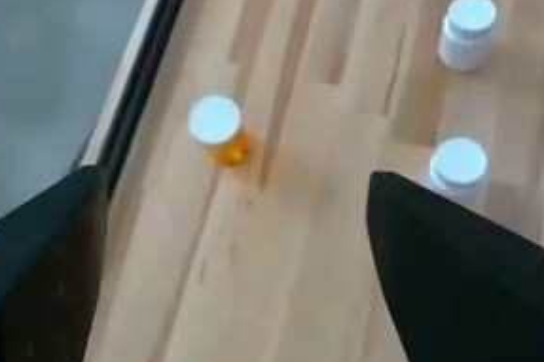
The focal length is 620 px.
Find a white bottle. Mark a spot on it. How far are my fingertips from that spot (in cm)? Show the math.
Where the fingertips would meet: at (248, 204), depth ≈ 11.0 cm
White bottle: at (467, 27), depth ≈ 49.6 cm
Forward = object depth - fingertip depth = 49.6 - 11.0 = 38.6 cm
Right of the fingertips ≈ 21.3 cm
Down from the fingertips ≈ -7.5 cm
Total distance = √(forward² + right² + down²) = √(38.6² + 21.3² + (-7.5)²) = 44.7 cm
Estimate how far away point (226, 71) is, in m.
0.615
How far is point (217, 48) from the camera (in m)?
0.628
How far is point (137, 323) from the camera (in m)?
0.530
